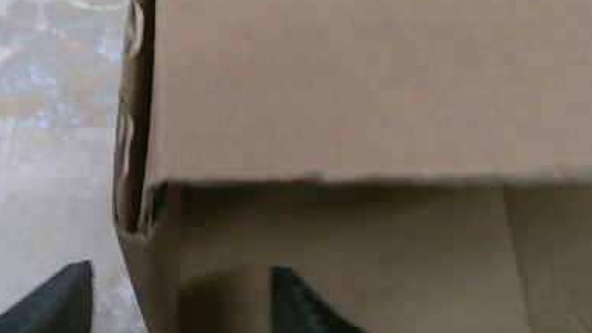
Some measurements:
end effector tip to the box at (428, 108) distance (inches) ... 3
